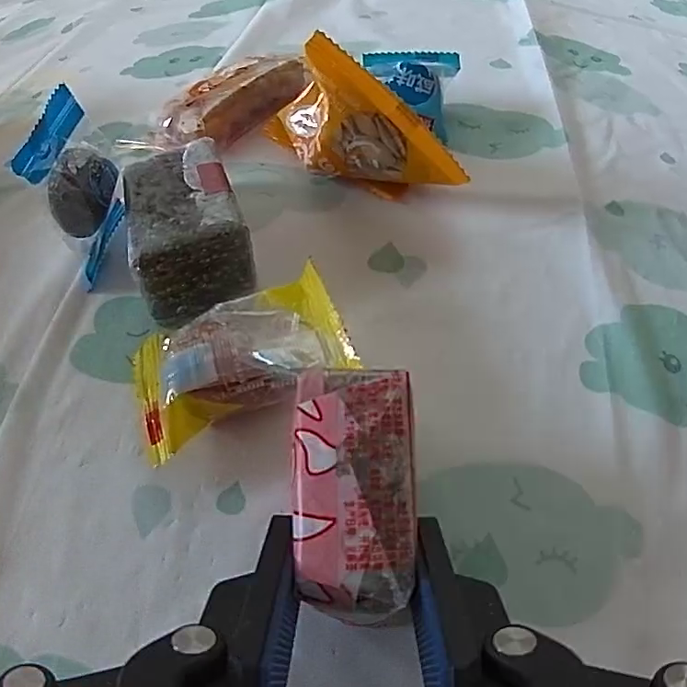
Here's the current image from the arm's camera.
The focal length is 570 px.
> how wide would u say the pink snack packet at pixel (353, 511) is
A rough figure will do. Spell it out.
One inch
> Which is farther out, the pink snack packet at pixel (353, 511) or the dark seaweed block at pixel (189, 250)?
The dark seaweed block
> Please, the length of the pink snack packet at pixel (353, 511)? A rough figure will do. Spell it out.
Two inches
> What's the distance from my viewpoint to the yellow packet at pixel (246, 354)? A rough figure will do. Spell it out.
Five inches
